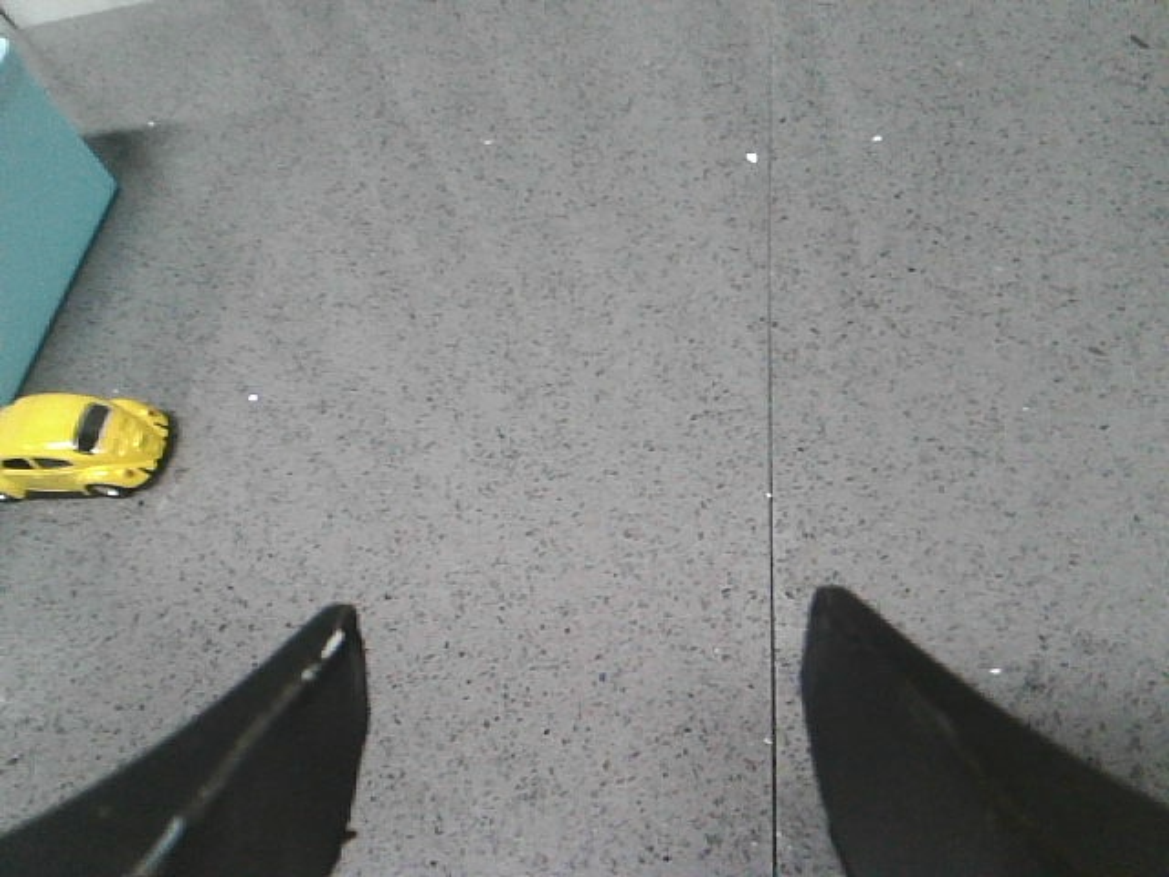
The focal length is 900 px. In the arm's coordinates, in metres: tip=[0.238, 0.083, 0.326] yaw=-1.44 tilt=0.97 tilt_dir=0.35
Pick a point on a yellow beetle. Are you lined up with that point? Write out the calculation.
Yellow beetle: pixel (66, 443)
Spot straight below the gripper: (806, 868)
Gap right in the image ≈ -0.307 m
Gap up in the image ≈ 0.186 m
Image right, in the arm's axes = (cos(yaw), sin(yaw)) = (cos(-1.44), sin(-1.44)) = (0.130, -0.991)
Image up, in the arm's axes = (-sin(yaw), cos(yaw)) = (0.991, 0.130)
Move = gap right × image right + gap up × image up = -0.307 × (0.130, -0.991) + 0.186 × (0.991, 0.130) = (0.144, 0.328) m
New position = tip + move = (0.238, 0.083) + (0.144, 0.328) = (0.382, 0.411) m
Distance to move = √(0.144² + 0.328²) = 0.358 m
Lined up (within 0.02 m)? 0.358 ≥ 0.02, so no
